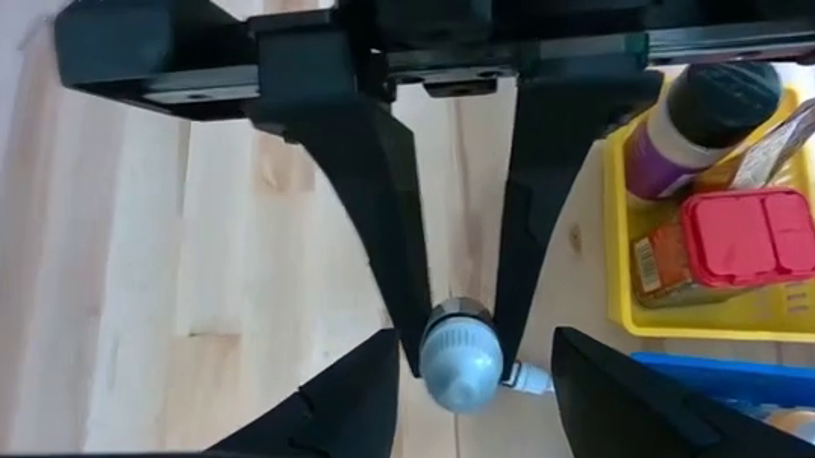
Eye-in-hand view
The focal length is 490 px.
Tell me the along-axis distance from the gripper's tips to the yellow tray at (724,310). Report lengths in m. 0.181 metres.
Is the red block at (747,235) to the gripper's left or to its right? Right.
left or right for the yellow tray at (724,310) Right.
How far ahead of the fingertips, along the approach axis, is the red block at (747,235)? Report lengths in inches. 5.2 inches.
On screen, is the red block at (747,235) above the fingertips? Yes.
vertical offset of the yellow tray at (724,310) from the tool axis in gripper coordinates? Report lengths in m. 0.073 metres down.
